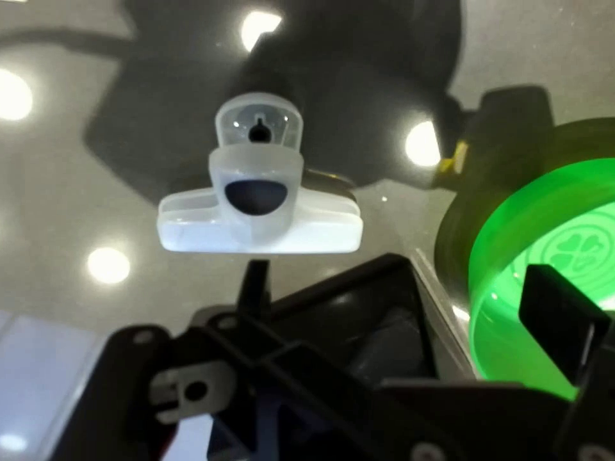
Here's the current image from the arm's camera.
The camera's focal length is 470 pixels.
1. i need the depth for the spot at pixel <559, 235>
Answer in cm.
about 20.7 cm
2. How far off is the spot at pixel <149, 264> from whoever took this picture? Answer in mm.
about 239 mm
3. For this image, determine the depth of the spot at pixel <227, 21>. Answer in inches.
about 6.8 in
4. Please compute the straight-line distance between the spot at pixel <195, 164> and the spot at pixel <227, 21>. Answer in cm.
about 6.2 cm
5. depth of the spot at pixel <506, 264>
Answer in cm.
about 16.9 cm
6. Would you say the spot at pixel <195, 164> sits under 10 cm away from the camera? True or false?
false
